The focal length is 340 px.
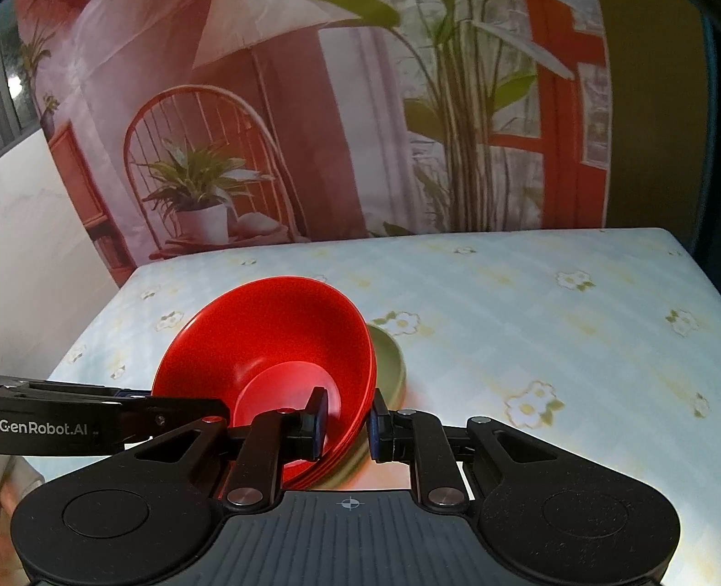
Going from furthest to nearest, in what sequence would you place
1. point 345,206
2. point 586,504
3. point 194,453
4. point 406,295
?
point 345,206
point 406,295
point 194,453
point 586,504

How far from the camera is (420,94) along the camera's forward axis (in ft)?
1.325

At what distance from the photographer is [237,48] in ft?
1.318

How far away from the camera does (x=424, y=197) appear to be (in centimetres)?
50.1

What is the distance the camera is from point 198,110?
48.4 cm

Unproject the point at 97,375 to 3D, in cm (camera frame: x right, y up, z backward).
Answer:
(-35.8, -10.6, -35.6)

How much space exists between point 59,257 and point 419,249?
1143 mm

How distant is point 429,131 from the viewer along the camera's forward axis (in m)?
0.434

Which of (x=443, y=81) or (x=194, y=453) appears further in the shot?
(x=443, y=81)

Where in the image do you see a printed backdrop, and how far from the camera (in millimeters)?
[317,133], 479 millimeters

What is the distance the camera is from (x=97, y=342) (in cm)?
42.2

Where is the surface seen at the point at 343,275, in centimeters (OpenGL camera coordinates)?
(-2.0, 2.1, -41.4)

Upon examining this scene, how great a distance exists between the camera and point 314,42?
0.383 meters

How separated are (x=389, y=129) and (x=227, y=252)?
13.14 inches

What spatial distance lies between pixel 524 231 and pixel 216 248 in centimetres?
57.3

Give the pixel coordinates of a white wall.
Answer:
(38,248)

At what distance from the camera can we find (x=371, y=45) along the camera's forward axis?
372mm

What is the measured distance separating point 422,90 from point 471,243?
219 millimetres

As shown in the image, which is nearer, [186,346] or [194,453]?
[194,453]
